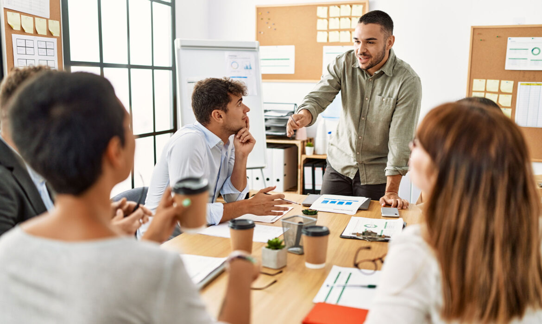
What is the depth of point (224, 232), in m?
1.687
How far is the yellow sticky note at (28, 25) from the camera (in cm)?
243.4
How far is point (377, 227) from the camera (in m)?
1.761
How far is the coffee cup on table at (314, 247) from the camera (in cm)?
131.6
